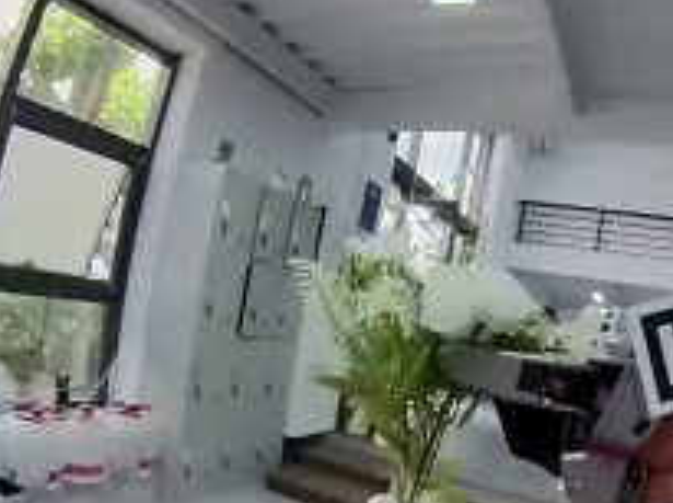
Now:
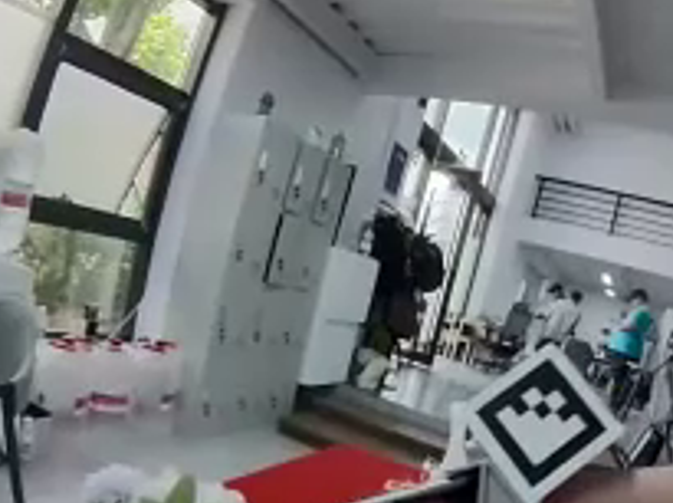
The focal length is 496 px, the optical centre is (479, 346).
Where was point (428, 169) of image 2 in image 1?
[405, 204]
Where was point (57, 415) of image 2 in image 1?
[30, 491]
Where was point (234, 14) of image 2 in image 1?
[188, 63]
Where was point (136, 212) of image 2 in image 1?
[104, 273]
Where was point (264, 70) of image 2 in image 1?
[221, 117]
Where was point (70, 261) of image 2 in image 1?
[47, 327]
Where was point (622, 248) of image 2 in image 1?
[610, 264]
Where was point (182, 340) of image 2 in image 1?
[156, 402]
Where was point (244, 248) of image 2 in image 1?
[213, 301]
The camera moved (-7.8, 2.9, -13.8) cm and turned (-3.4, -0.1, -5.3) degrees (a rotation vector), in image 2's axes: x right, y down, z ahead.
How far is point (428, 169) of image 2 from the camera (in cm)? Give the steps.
Same point in image 1: (405, 204)
Lens distortion: small
Corrected for the turn = (405, 204) rotated by (3.4, 0.1, 5.3) degrees = (420, 165)
Disparity in x = 420 − 428 = -8 px, too small to triangulate
Estimated depth ≈ 446.5 cm
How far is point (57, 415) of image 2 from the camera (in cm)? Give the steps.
Same point in image 1: (30, 491)
Lens distortion: too large to triangulate
Estimated depth ≈ 194.3 cm
